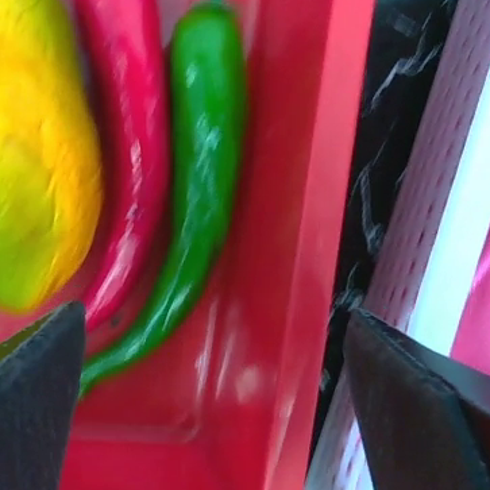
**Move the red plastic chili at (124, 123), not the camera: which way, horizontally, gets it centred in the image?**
right

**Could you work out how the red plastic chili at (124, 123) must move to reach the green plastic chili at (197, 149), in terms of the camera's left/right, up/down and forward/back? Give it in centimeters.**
2.6 centimeters right, 0.9 centimeters down and 0.3 centimeters forward

